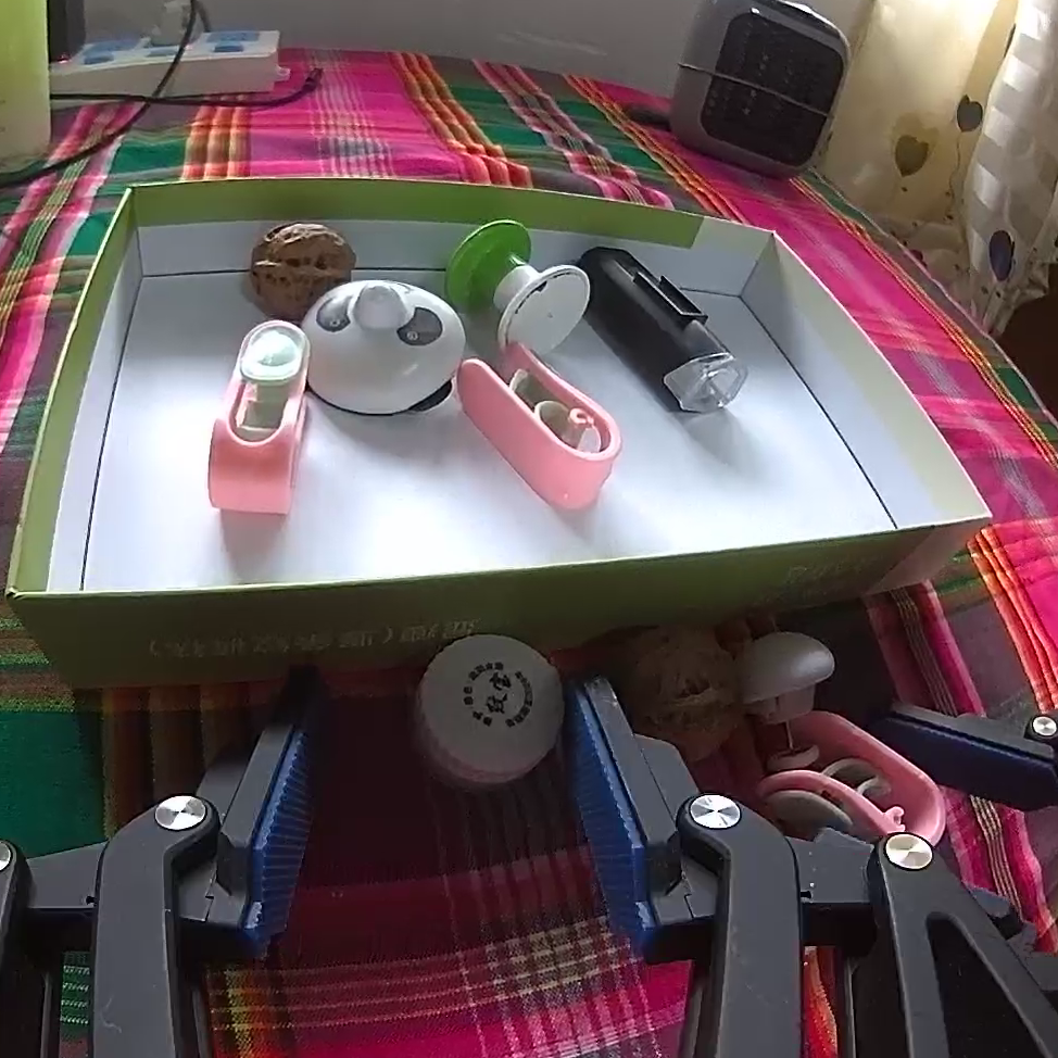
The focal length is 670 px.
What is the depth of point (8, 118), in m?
0.223
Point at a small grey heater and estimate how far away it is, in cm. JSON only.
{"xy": [760, 70], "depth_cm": 33.1}
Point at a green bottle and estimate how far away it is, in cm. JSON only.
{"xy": [0, 70], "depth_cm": 20.3}
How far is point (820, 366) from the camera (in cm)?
21.6
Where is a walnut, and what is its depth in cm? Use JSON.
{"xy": [679, 678], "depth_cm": 11.8}
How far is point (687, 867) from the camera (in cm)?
7.1
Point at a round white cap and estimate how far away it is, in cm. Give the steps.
Pixel: (491, 710)
Edges: (488, 634), (488, 789)
Size in the image = 789 - 634 = 155 px
True size ≈ 2.8 cm
Distance from the camera = focal length · true size / size in the image = 670 · 2.8 / 155 = 12.1 cm
